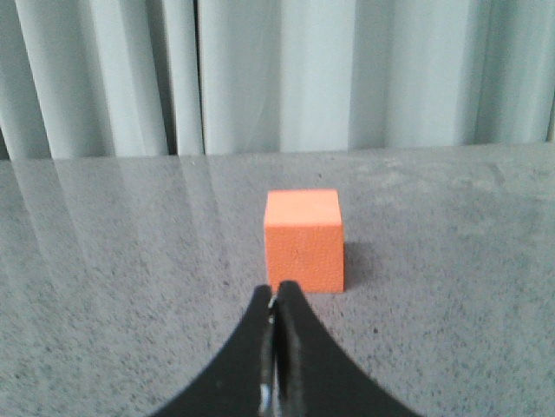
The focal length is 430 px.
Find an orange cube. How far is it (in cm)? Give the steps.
Location: (303, 223)
Edge pixels: (265, 241), (343, 241)
Size in the image = 343 - 265 = 78 px
True size ≈ 5.8 cm
Depth = focal length · true size / size in the image = 430 · 5.8 / 78 = 32.0 cm
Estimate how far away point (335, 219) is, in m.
0.316
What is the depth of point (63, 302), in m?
0.343
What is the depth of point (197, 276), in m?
0.367
